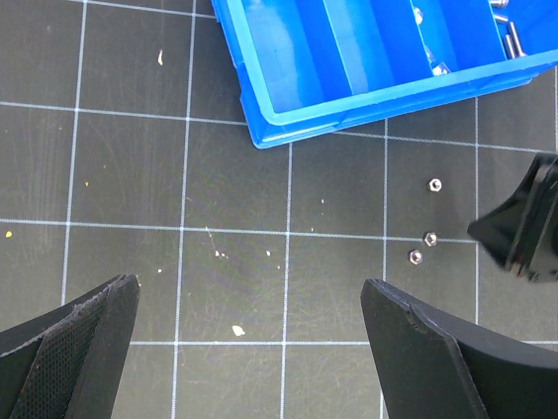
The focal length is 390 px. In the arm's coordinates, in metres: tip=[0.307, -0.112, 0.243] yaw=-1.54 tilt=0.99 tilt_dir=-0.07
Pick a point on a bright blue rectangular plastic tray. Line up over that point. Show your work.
Bright blue rectangular plastic tray: pixel (324, 65)
Going straight down, the gripper lands at: (214, 281)
Gap right in the picture ≈ 0.104 m
Gap up in the picture ≈ 0.211 m
Picture right, in the arm's axes = (cos(yaw), sin(yaw)) = (cos(-1.54), sin(-1.54)) = (0.031, -1.000)
Picture up, in the arm's axes = (-sin(yaw), cos(yaw)) = (1.000, 0.031)
Move = gap right * picture right + gap up * picture up = 0.104 * (0.031, -1.000) + 0.211 * (1.000, 0.031) = (0.214, -0.097) m
Goal = tip + move = (0.307, -0.112) + (0.214, -0.097) = (0.521, -0.209) m
Length of the move = sqrt(0.214^2 + (-0.097)^2) = 0.235 m
Lined up to begin with (within 0.02 m)? 0.235 >= 0.02, so no
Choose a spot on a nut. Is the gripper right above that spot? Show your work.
Nut: pixel (414, 256)
Going straight down, the gripper lands at: (214, 281)
Gap right in the picture ≈ 0.210 m
Gap up in the picture ≈ 0.026 m
Picture right, in the arm's axes = (cos(yaw), sin(yaw)) = (cos(-1.54), sin(-1.54)) = (0.031, -1.000)
Picture up, in the arm's axes = (-sin(yaw), cos(yaw)) = (1.000, 0.031)
Move = gap right * picture right + gap up * picture up = 0.210 * (0.031, -1.000) + 0.026 * (1.000, 0.031) = (0.033, -0.209) m
Goal = tip + move = (0.307, -0.112) + (0.033, -0.209) = (0.340, -0.321) m
Length of the move = sqrt(0.033^2 + (-0.209)^2) = 0.212 m
Lined up (within 0.02 m)? 0.212 >= 0.02, so no
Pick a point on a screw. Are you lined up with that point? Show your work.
Screw: pixel (429, 239)
Going straight down, the gripper lands at: (214, 281)
Gap right in the picture ≈ 0.228 m
Gap up in the picture ≈ 0.044 m
Picture right, in the arm's axes = (cos(yaw), sin(yaw)) = (cos(-1.54), sin(-1.54)) = (0.031, -1.000)
Picture up, in the arm's axes = (-sin(yaw), cos(yaw)) = (1.000, 0.031)
Move = gap right * picture right + gap up * picture up = 0.228 * (0.031, -1.000) + 0.044 * (1.000, 0.031) = (0.051, -0.227) m
Goal = tip + move = (0.307, -0.112) + (0.051, -0.227) = (0.358, -0.339) m
Length of the move = sqrt(0.051^2 + (-0.227)^2) = 0.233 m
Lined up (within 0.02 m)? 0.233 >= 0.02, so no
